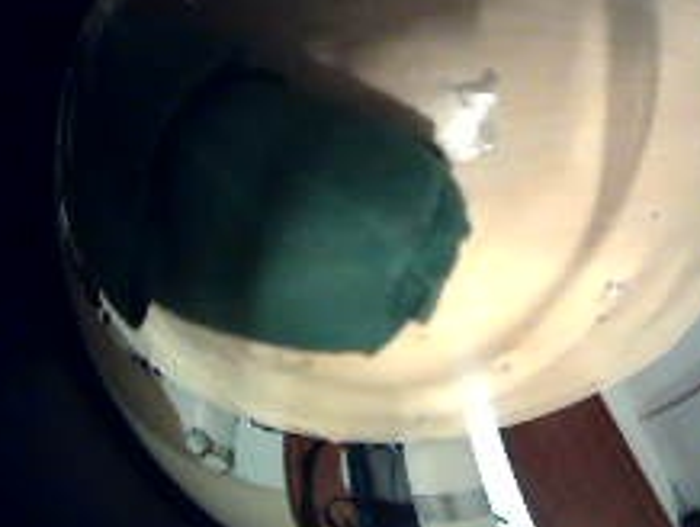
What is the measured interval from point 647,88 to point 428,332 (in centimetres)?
8.3

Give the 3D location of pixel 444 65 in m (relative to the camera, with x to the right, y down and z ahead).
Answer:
(0.010, -0.027, 0.024)

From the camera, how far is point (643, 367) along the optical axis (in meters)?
0.150

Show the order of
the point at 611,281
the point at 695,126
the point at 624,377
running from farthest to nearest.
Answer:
the point at 624,377, the point at 611,281, the point at 695,126

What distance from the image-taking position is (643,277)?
0.146ft

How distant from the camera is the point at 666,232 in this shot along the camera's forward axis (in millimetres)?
30

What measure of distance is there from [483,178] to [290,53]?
3.7 centimetres

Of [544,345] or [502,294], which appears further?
[544,345]

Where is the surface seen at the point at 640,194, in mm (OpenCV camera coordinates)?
(64, -10, 26)

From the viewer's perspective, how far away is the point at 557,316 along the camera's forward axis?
0.200ft

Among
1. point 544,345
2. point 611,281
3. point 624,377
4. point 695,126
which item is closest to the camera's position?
point 695,126

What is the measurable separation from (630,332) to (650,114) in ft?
0.413

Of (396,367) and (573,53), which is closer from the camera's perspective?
(573,53)

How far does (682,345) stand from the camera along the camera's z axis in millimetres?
116

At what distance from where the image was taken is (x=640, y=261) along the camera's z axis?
0.040m

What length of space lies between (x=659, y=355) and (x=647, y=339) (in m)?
0.164

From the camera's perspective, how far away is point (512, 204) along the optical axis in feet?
0.121

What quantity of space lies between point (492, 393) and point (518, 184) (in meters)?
0.125

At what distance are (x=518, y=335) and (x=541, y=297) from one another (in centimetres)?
2.1

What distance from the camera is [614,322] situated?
65mm

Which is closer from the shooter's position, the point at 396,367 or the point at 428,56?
the point at 428,56

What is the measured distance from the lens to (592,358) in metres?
0.090

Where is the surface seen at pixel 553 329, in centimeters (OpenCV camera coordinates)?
(6.5, 3.0, 6.7)
